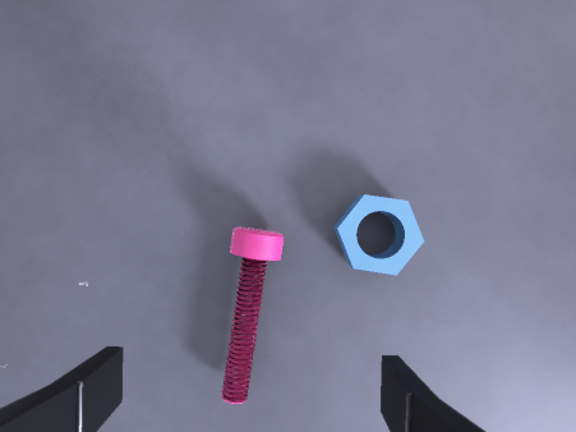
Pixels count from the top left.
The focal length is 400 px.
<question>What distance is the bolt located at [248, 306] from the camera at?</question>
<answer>Around 6.8 inches</answer>
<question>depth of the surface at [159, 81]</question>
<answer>Around 7.5 inches</answer>
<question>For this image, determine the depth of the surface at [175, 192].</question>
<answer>Around 7.5 inches</answer>
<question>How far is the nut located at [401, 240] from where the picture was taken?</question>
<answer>Around 6.9 inches</answer>
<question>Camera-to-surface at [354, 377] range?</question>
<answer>Around 7.5 inches</answer>
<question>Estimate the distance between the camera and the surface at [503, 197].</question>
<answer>Around 7.4 inches</answer>
